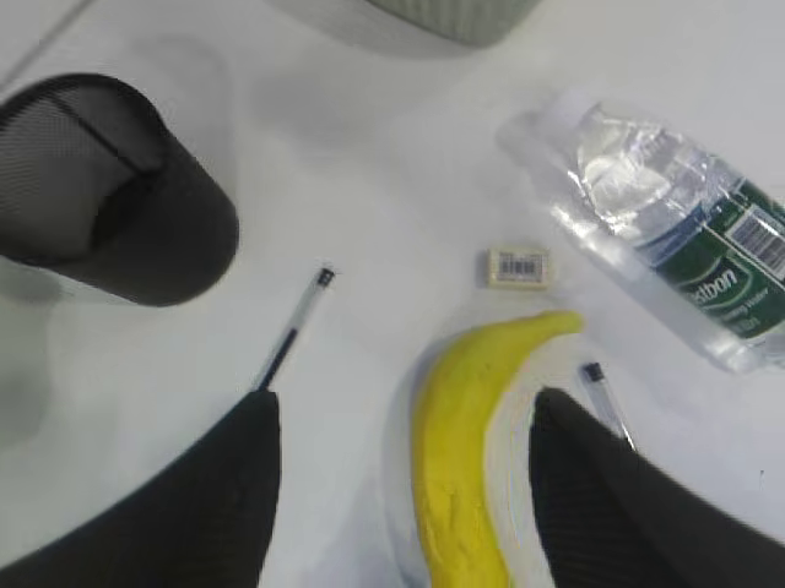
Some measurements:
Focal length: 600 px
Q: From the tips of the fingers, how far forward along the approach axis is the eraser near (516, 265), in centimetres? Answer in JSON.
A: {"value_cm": 19.8}
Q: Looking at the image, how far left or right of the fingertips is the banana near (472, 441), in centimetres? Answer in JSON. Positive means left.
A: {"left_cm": -3.4}
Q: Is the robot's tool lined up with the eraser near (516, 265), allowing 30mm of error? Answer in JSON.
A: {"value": false}
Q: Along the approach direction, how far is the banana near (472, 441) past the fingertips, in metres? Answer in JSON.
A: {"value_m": 0.129}
